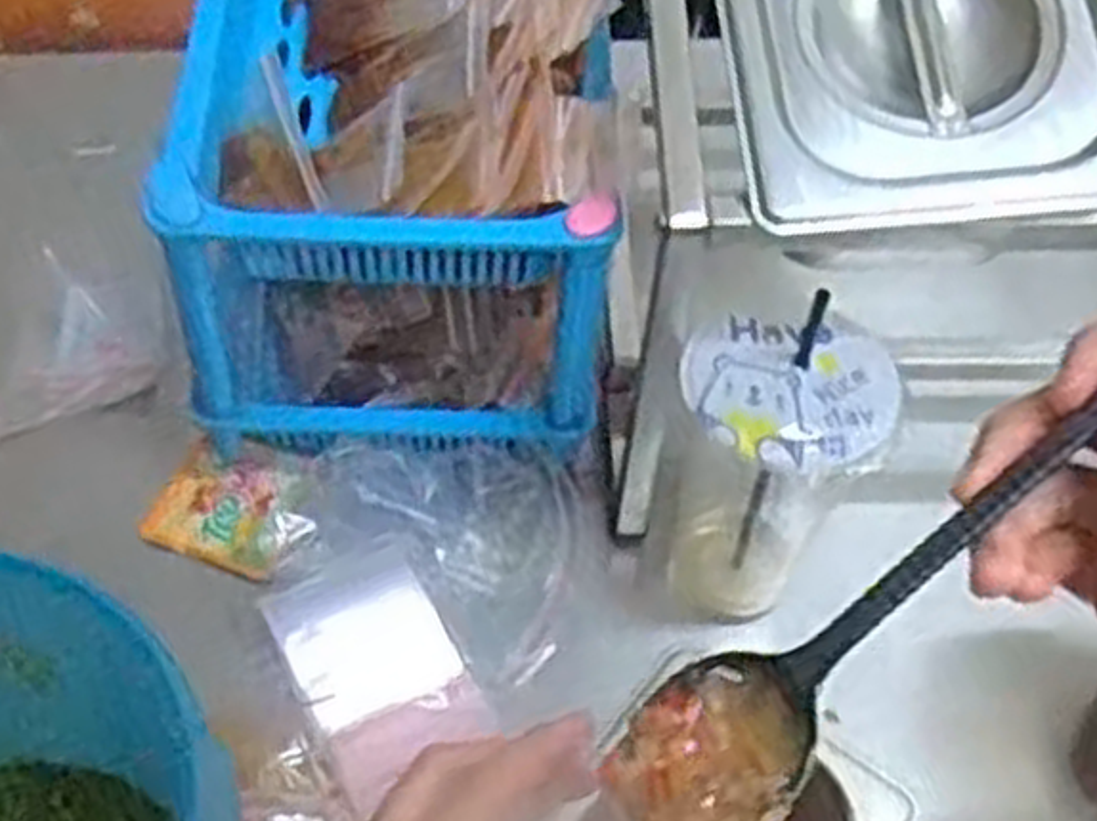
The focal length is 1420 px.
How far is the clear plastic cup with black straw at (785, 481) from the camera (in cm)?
65.0
